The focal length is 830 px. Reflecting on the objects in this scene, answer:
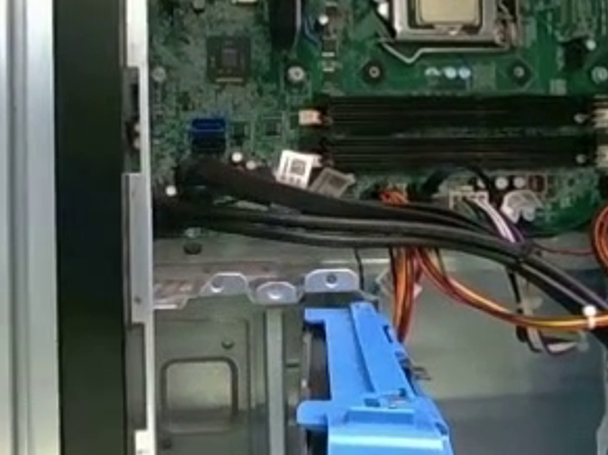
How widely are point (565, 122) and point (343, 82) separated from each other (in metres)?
0.11

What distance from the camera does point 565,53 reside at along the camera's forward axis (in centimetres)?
41.5

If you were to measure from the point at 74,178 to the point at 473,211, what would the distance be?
0.20 metres

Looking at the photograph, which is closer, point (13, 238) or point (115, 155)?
point (115, 155)

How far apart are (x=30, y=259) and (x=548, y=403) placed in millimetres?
273

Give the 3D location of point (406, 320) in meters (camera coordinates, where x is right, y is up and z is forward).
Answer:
(0.044, -0.039, 0.352)

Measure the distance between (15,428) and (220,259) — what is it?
12.9 cm

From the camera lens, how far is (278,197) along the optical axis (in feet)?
1.08

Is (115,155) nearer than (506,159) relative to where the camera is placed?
Yes

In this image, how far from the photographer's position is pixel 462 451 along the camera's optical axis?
0.42m

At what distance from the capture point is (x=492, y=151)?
1.336 feet

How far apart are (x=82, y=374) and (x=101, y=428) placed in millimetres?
16

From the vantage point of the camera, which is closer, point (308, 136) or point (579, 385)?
point (308, 136)

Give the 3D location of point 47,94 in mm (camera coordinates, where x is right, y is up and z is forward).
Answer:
(-127, 66, 407)

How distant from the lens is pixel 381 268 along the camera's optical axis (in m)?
0.36

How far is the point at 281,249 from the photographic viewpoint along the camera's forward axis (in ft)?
1.29

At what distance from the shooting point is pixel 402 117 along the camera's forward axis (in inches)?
15.88

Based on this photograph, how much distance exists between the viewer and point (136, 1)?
0.816 ft

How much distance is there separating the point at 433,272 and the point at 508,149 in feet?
0.32

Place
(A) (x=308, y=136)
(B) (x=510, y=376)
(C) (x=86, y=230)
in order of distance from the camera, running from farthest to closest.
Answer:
(B) (x=510, y=376) > (A) (x=308, y=136) > (C) (x=86, y=230)

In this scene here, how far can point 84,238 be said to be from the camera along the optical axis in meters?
0.24

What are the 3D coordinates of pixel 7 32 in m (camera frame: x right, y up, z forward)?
(-0.146, 0.097, 0.407)

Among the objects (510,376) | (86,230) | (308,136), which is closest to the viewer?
(86,230)
